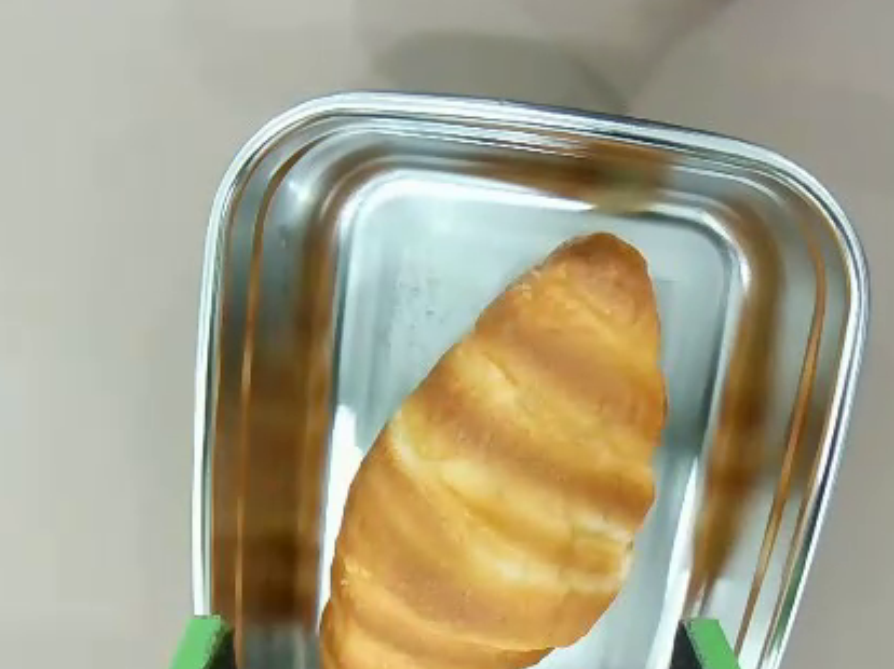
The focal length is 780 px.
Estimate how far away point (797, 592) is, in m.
0.145
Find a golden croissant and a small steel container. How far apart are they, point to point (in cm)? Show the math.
Golden croissant: at (495, 488), depth: about 16.4 cm
Small steel container: at (266, 231), depth: about 15.9 cm
Difference in the image plane: about 7.3 cm
Depth difference = 16.4 - 15.9 = 0.5 cm
Total distance = sqrt(difference in the image plane^2 + depth difference^2) = sqrt(7.3^2 + 0.5^2) = 7.3 cm
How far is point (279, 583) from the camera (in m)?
0.197
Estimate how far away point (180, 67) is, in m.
0.190
